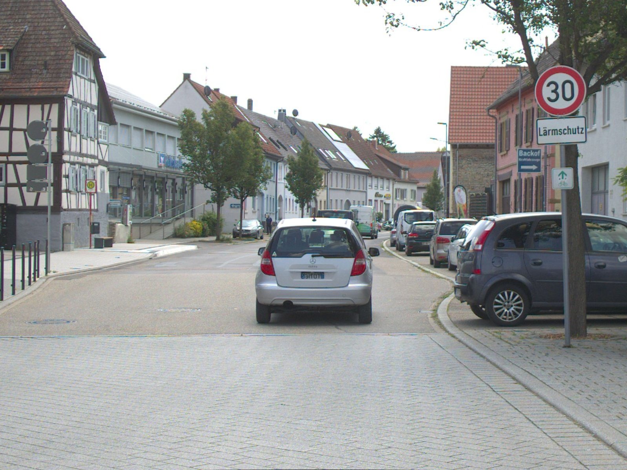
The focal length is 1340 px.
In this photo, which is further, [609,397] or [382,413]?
[609,397]

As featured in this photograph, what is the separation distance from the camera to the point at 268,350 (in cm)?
1642

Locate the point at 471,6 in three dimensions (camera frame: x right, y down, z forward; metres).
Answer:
(2.05, -2.95, 17.45)

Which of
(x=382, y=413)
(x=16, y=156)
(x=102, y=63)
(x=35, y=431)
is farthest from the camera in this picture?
(x=102, y=63)

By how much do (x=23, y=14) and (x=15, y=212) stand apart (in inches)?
367

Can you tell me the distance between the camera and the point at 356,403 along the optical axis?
11.5m

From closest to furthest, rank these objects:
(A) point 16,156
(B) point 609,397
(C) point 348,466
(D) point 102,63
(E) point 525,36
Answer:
(C) point 348,466, (B) point 609,397, (E) point 525,36, (A) point 16,156, (D) point 102,63

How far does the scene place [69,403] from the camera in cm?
1141

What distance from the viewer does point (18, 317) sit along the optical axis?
70.2ft

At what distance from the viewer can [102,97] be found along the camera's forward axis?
61.4 m

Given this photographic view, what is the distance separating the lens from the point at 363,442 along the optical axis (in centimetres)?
932

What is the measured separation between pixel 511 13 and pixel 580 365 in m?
5.28

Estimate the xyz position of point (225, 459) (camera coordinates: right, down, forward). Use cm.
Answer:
(-57, 146, 875)

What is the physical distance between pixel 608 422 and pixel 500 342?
642 centimetres

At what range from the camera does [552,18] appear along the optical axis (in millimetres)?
17671

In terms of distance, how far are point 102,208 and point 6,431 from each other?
50.1m

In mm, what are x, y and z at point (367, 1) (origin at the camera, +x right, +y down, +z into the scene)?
(693, -2970, 17169)

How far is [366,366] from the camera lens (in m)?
14.4

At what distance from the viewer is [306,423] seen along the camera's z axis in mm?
10272

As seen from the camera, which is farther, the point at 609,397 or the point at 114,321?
the point at 114,321

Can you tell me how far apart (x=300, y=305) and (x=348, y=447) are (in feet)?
35.2

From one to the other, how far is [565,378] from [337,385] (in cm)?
221

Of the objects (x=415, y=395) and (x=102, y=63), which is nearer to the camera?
(x=415, y=395)
